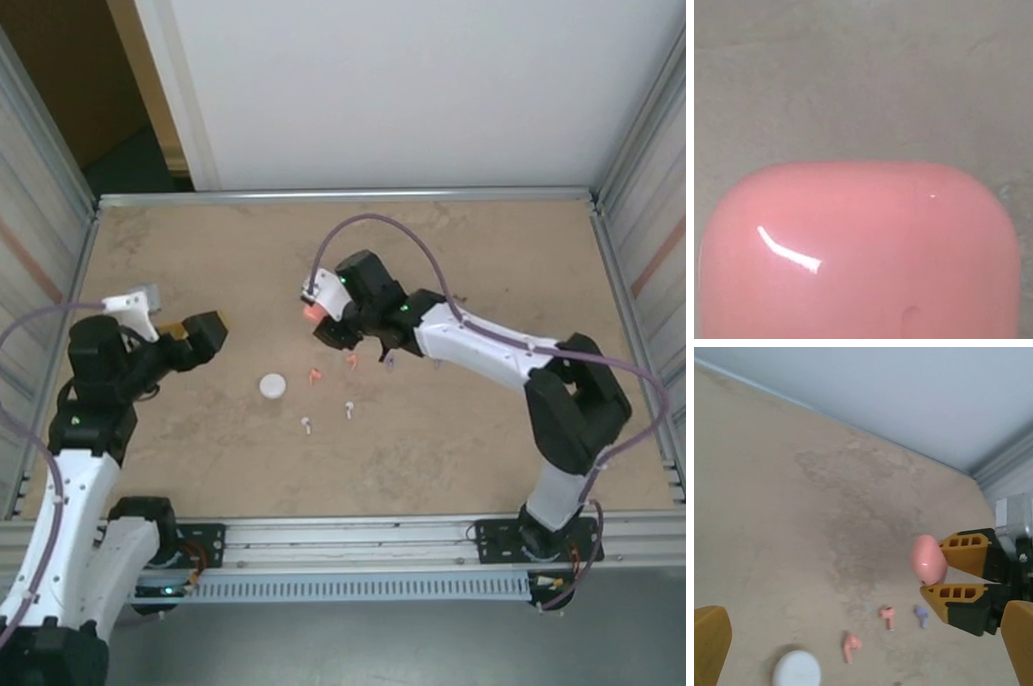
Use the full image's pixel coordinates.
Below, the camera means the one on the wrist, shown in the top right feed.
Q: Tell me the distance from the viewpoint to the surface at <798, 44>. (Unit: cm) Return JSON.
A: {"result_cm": 26.0}
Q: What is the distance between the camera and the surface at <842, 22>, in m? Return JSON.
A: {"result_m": 0.268}
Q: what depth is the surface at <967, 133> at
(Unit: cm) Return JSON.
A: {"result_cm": 25.9}
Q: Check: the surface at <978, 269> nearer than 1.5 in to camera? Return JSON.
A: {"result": false}
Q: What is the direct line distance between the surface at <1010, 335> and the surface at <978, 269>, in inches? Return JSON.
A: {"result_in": 0.4}
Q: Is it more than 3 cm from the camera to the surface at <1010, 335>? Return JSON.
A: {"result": true}
